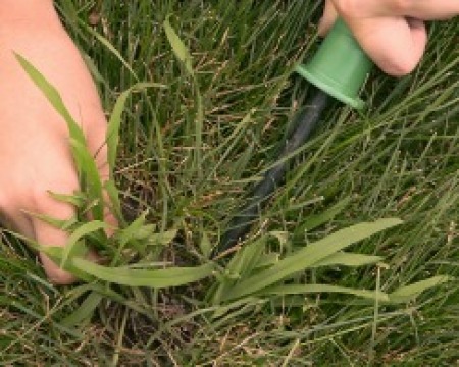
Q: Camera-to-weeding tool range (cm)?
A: 94.9
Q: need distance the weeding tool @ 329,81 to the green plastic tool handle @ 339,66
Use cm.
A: 1.3
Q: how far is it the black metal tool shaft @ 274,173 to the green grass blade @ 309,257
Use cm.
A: 8.8
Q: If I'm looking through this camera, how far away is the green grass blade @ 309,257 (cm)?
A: 89.5
